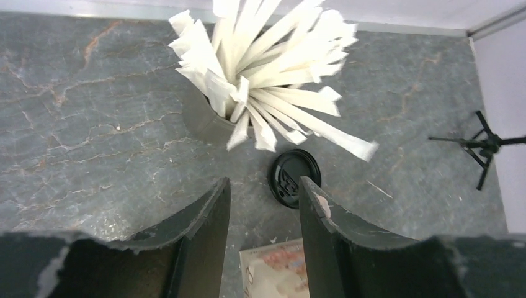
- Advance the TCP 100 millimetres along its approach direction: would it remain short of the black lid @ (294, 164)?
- Yes.
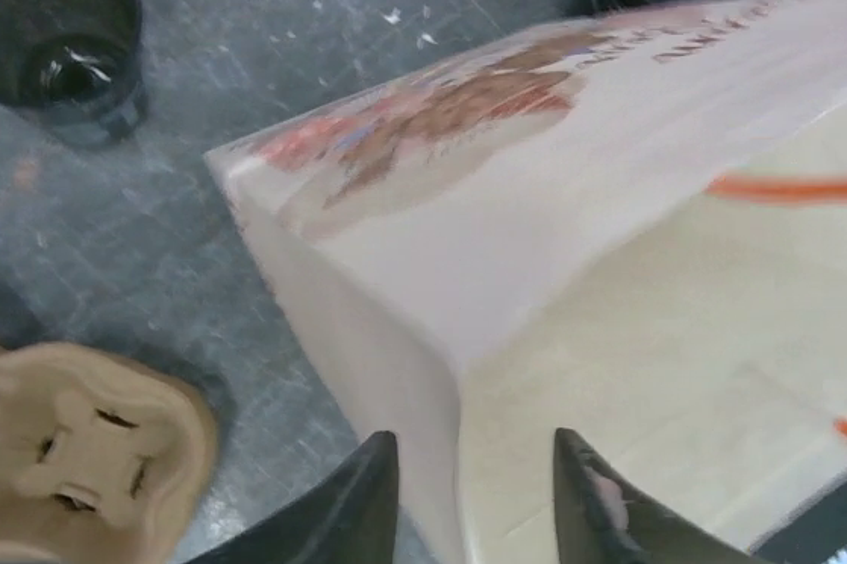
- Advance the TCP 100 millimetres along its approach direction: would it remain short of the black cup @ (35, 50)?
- Yes.
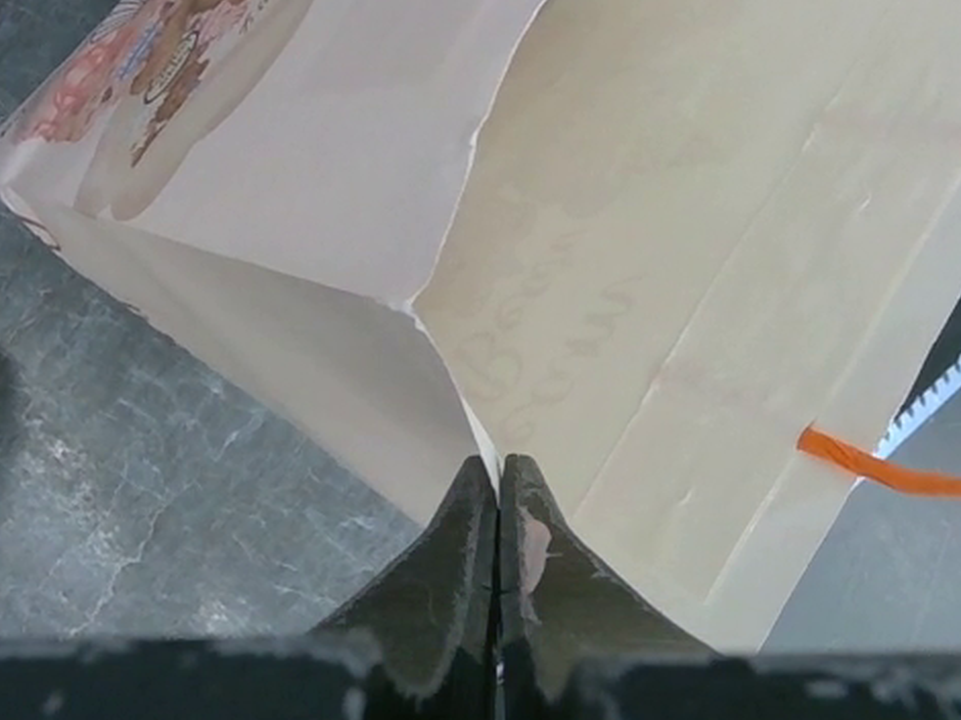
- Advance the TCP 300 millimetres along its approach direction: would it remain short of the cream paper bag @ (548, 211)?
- No.
